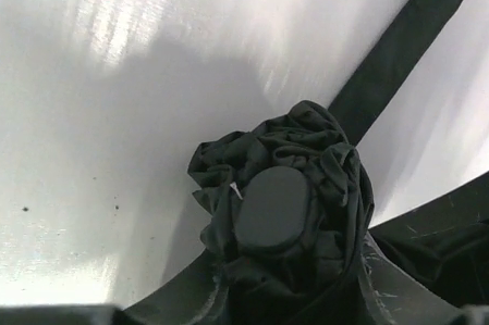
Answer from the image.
Query: I'd like the distance from the camera to the flat black closure strap at <422, 25>. (in inches) No need to be exact. Reply in plain English.
Result: About 7 inches.
Query: Lateral shift needed to align the end effector with the flat black closure strap at <422, 25> (inches)? No need to be exact. Reply in plain English.
Result: It comes to 2 inches right.
